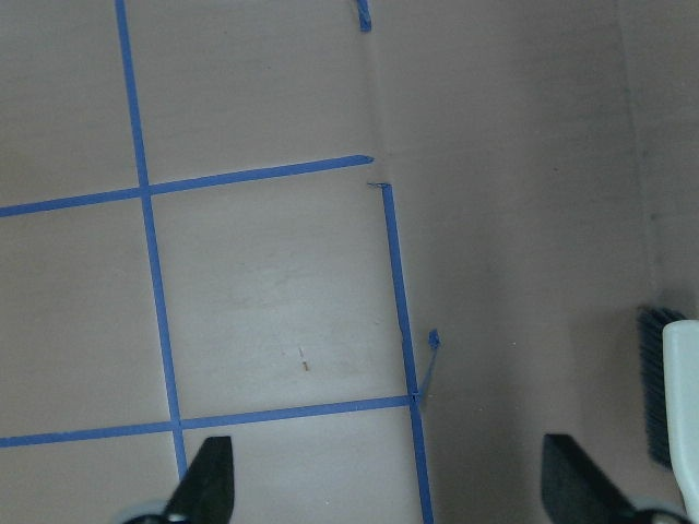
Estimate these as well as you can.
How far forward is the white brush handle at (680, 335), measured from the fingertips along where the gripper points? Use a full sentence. The along-axis distance from the fingertips to the white brush handle at (680, 335) works out to 10.2 inches.
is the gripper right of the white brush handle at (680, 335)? no
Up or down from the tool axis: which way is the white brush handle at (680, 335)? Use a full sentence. In gripper coordinates, pointing straight at the white brush handle at (680, 335) requires the gripper to move down.
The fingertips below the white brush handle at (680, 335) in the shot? Yes.
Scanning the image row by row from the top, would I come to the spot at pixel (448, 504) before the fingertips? No.
